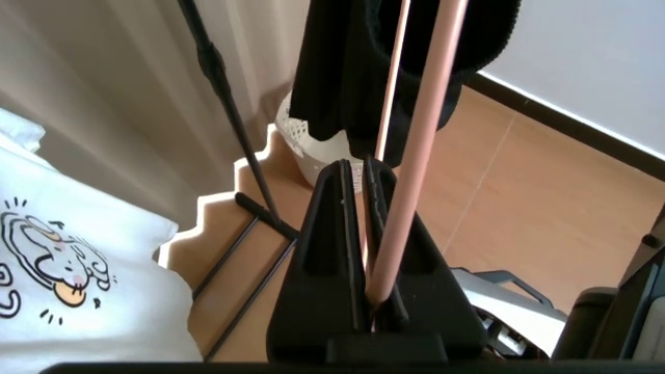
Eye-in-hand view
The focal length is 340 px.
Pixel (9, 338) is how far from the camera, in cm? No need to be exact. 33
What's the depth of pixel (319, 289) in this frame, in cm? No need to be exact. 8
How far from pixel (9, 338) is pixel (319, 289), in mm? 425
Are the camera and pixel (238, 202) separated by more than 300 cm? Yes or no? No.
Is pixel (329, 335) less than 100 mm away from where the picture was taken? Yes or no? Yes.
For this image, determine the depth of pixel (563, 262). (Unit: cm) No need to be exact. 111
